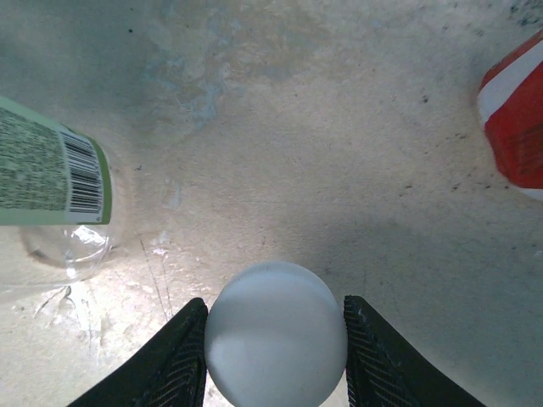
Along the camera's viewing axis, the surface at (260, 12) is 15.8cm out.
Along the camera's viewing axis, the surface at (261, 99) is 15.4cm out.
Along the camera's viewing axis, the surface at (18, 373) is 14.8cm out.
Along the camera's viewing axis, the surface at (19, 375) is 14.8cm out.
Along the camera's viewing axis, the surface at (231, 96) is 15.5cm out.
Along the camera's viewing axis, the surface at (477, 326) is 14.4cm out.
